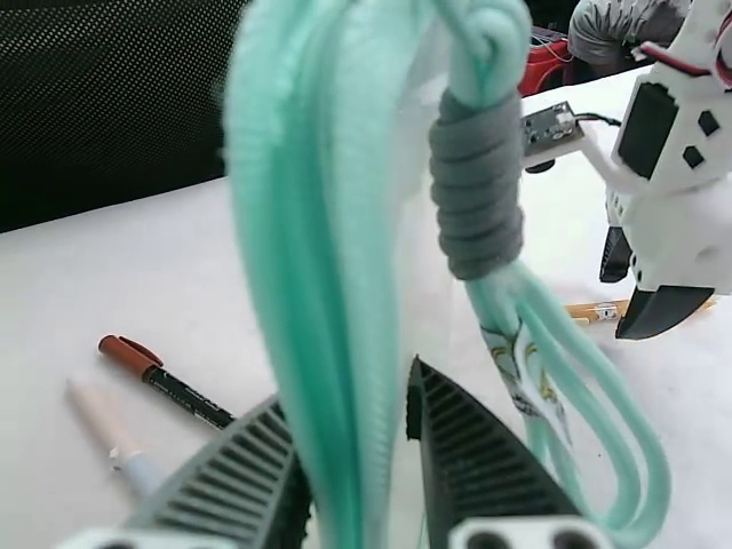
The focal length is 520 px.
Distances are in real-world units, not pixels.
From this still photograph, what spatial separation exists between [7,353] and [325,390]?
33.6 cm

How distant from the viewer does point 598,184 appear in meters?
0.416

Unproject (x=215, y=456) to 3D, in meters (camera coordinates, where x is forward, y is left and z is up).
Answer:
(0.094, 0.027, -0.032)

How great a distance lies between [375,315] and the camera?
97mm

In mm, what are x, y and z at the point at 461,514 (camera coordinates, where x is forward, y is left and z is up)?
(81, -15, -37)

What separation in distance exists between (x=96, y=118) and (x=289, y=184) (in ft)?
1.594

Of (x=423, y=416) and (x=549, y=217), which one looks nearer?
(x=423, y=416)

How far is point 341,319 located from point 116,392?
26.6 centimetres

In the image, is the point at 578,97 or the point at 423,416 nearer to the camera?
the point at 423,416

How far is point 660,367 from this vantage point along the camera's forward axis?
0.946 feet

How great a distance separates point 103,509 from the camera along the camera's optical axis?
0.852 feet

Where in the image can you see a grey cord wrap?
[475,189]

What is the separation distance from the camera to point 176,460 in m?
0.273

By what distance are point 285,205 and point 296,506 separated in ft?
0.178

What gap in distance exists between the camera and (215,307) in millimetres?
354

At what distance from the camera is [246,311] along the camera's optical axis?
13.69 inches

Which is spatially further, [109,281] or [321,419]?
[109,281]

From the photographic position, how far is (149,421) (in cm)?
29.3
